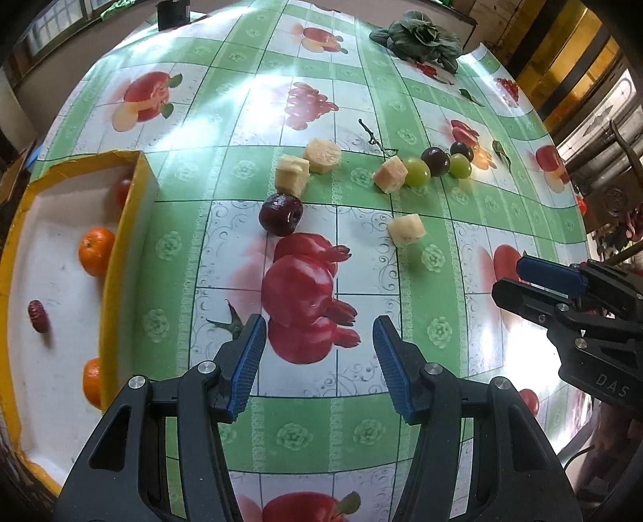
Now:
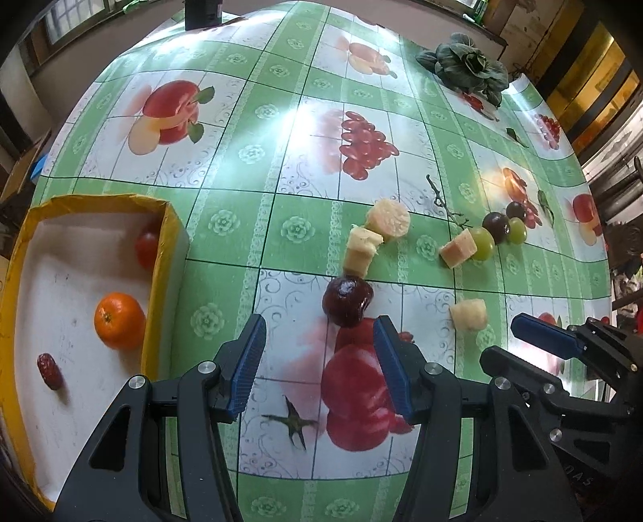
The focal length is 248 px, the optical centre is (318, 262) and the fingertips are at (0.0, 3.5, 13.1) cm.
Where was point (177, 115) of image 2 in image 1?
[151, 99]
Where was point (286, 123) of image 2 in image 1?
[241, 96]
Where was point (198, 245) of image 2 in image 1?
[165, 190]
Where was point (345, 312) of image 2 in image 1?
[276, 220]
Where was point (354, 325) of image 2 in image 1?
[286, 233]
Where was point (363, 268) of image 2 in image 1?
[292, 184]
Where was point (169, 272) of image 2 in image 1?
[139, 204]
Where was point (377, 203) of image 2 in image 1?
[311, 142]
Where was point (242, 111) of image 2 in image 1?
[205, 90]
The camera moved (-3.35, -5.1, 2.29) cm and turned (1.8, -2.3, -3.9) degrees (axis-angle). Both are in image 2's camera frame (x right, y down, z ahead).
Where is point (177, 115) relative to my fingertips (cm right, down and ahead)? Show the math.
In image 1: (151, 99)
Lens distortion: too large to triangulate
Estimated depth ≈ 17.1 cm
Right of the camera ≈ -13.0 cm
Down from the camera ≈ -13.5 cm
From the fingertips = (right, down, depth) - fingertips = (-13.0, -13.5, 17.1) - (0.0, 3.5, 13.1) = (-13.0, -17.0, 4.0) cm
Would closing now pinch that exact spot? no
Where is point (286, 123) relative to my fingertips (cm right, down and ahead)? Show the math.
In image 1: (241, 96)
Lens distortion: too large to triangulate
Estimated depth ≈ 20.1 cm
Right of the camera ≈ -2.9 cm
Down from the camera ≈ -12.7 cm
From the fingertips = (right, down, depth) - fingertips = (-2.9, -12.7, 20.1) - (0.0, 3.5, 13.1) = (-2.9, -16.2, 7.0) cm
Would closing now pinch that exact spot? no
